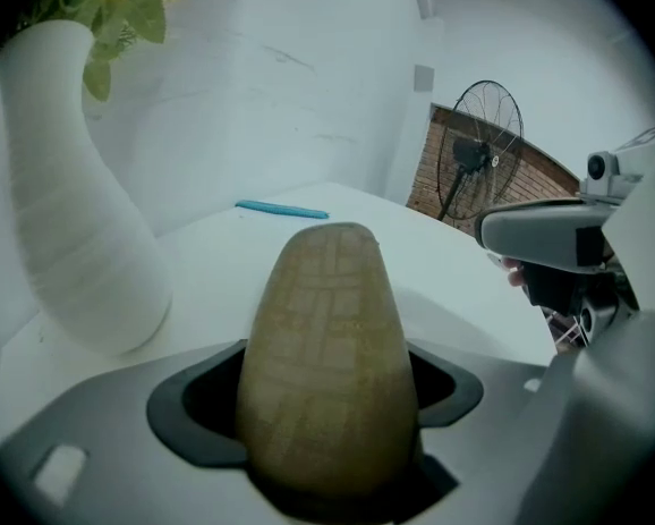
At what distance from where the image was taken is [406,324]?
13.8 centimetres

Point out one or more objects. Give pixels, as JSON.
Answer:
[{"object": "fan", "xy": [487, 124]}]

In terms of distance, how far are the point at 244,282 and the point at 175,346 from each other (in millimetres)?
78

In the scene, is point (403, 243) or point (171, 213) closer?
point (171, 213)

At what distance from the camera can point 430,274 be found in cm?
20.2

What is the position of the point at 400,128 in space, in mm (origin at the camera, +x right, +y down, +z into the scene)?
(536, -964, 1005)

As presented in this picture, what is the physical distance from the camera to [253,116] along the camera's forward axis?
210 millimetres

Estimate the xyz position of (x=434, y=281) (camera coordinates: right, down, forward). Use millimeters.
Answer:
(132, 23, 192)

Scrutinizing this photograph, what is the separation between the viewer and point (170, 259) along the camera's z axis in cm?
14.7

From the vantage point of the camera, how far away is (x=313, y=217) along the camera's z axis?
272mm

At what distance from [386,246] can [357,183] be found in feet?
1.908

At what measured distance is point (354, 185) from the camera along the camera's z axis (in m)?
0.696

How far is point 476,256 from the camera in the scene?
0.277 meters

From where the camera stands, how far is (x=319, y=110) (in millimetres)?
322

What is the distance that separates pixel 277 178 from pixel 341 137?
288 mm

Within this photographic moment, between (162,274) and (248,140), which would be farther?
(248,140)

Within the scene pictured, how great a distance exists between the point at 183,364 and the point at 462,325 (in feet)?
0.798

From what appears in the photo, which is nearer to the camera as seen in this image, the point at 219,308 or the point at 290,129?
the point at 219,308
